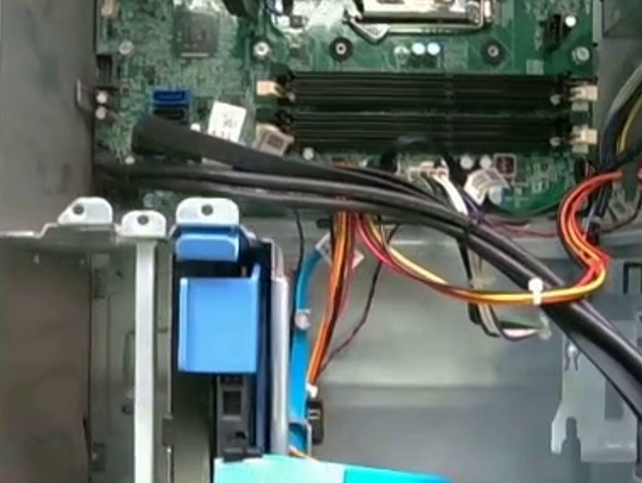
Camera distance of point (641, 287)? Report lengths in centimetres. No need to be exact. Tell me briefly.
In this image, the depth of point (641, 287) is roughly 29 cm.
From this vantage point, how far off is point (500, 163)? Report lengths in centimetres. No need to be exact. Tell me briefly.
In this image, the depth of point (500, 163) is roughly 33 cm.
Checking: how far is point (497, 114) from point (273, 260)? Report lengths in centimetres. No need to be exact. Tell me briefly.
Measured point to point, point (497, 114) and point (273, 260) are 18 cm apart.
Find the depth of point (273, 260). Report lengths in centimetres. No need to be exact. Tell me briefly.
The camera sees point (273, 260) at a depth of 20 cm.
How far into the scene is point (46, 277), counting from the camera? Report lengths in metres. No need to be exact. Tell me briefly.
Point (46, 277) lies at roughly 0.28 m from the camera.
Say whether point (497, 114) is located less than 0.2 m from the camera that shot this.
no
